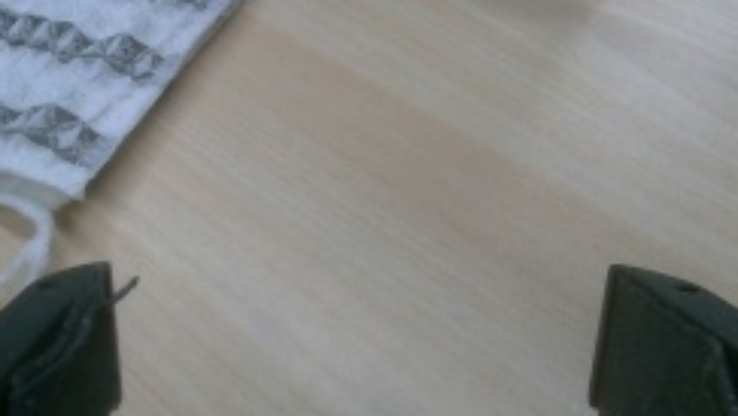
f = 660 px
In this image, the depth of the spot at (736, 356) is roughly 7.5 cm.
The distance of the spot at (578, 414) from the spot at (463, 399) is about 2.4 cm.
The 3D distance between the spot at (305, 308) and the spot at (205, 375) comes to 2.7 cm.
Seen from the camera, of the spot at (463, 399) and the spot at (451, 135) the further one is the spot at (451, 135).
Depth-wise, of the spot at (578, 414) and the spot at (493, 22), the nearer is the spot at (578, 414).
